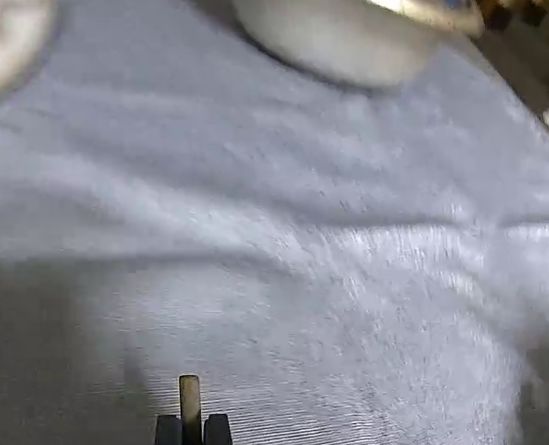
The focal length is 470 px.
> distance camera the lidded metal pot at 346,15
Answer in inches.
~12 in
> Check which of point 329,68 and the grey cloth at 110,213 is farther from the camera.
point 329,68
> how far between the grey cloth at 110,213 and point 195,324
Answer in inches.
~3 in
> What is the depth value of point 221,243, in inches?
~9 in
